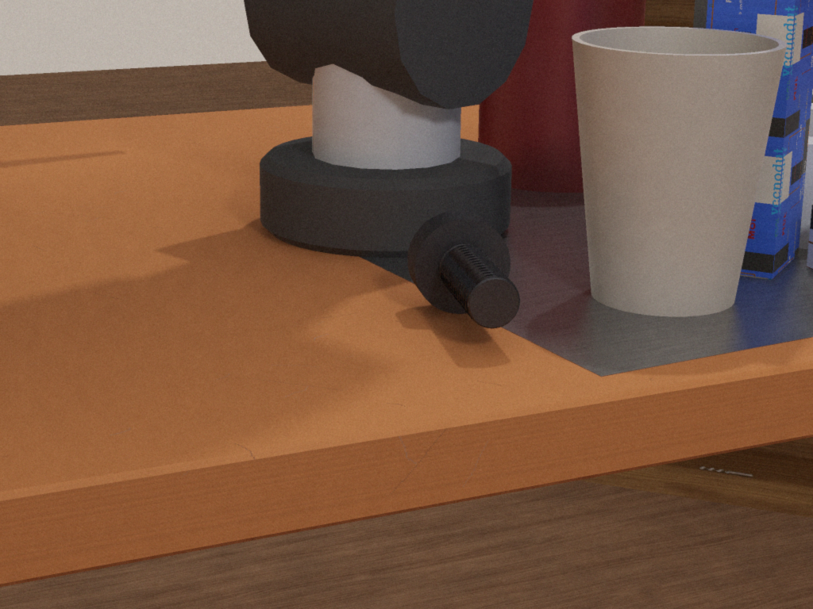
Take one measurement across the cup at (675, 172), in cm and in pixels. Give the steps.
Real size ~ 6.9 cm
Edges: (582, 172), (760, 172)
Size in pixels = 760 - 582 = 178 px
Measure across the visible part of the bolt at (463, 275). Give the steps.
Real size ~ 3.7 cm
Edges: (434, 305), (501, 238)
Size in pixels = sqrt((501 - 434)**2 + (305 - 238)**2) = 95 px
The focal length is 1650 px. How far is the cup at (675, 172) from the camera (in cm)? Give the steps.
Depth = focal length * real size / size in pixels = 1650 * 6.9 / 178 = 64.0 cm
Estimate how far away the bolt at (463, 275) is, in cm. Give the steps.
Depth = focal length * real size / size in pixels = 1650 * 3.7 / 95 = 64.3 cm
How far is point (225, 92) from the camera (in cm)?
486.0
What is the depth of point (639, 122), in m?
0.615
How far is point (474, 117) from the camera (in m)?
1.050
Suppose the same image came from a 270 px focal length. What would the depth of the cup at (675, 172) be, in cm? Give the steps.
Depth = focal length * real size / size in pixels = 270 * 6.9 / 178 = 10.5 cm
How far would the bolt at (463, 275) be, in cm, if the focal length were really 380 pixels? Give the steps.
Depth = focal length * real size / size in pixels = 380 * 3.7 / 95 = 14.8 cm
